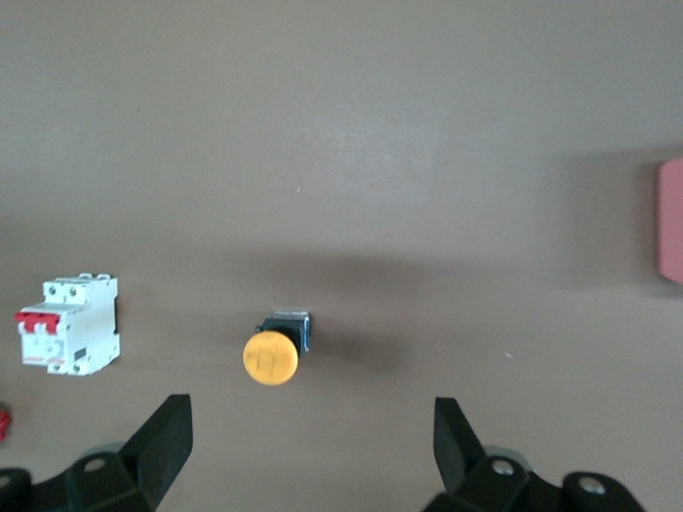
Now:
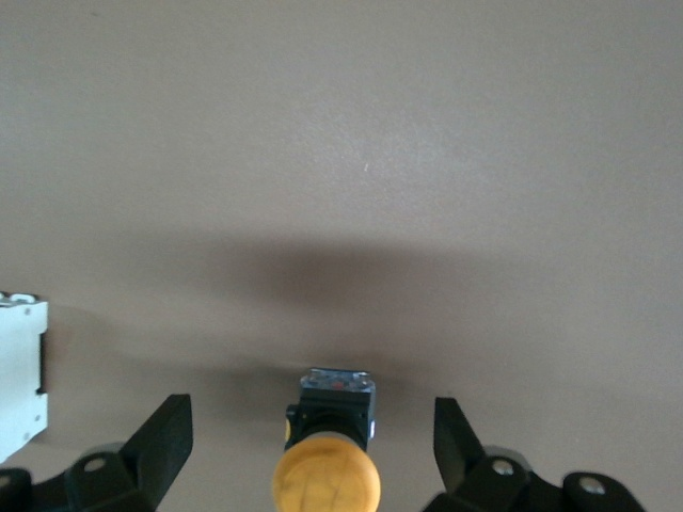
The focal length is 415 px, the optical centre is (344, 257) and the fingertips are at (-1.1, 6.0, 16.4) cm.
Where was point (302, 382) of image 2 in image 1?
[266, 316]
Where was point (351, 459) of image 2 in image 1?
[281, 340]
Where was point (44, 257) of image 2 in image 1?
[114, 252]
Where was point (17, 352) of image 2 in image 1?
[103, 307]
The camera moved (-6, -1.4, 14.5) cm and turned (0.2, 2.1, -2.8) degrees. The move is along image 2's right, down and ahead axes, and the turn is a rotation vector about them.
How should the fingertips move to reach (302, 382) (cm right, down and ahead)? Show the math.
Same point in image 1: (266, 316)
Lens distortion: small
Without the rotation = (266, 316) rotated by (-0.2, -2.1, 2.8) degrees = (247, 314)
Shift in y = 314 − 382 = -68 px
Pixels from centre = 314 − 257 = 57 px
Depth = (focal length × move down − pixels from centre × move ahead) / shift = (415 × (-1.4) − 57 × 14.5) / (-68) = (-581 − 826.5) / (-68) = -1407.5 / (-68) = 20.7 cm
Right of the camera = (x − centre x) × depth / focal length = (302 − 344) × 20.7 / 415 = -2.1 cm
Down from the camera = (y − centre y) × depth / focal length = (382 − 257) × 20.7 / 415 = 6.2 cm
Offset = (right, down, depth) − fingertips = (-2.1, 6.2, 20.7) − (-1.1, 6.0, 16.4) = (-1.0, 0.2, 4.3) cm
Between the fingers? no
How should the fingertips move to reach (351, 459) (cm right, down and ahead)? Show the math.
Same point in image 1: (281, 340)
Lens distortion: small
Without the rotation = (281, 340) rotated by (-0.2, -2.1, 2.8) degrees = (261, 338)
Shift in y = 338 − 459 = -121 px
Pixels from centre = 338 − 257 = 81 px
Depth = (focal length × move down − pixels from centre × move ahead) / shift = (415 × (-1.4) − 81 × 14.5) / (-121) = (-581 − 1174.5) / (-121) = -1755.5 / (-121) = 14.5 cm
Right of the camera = (x − centre x) × depth / focal length = (351 − 344) × 14.5 / 415 = 0.2 cm
Down from the camera = (y − centre y) × depth / focal length = (459 − 257) × 14.5 / 415 = 7.1 cm
Offset = (right, down, depth) − fingertips = (0.2, 7.1, 14.5) − (-1.1, 6.0, 16.4) = (1.3, 1.1, -1.9) cm
Between the fingers? yes
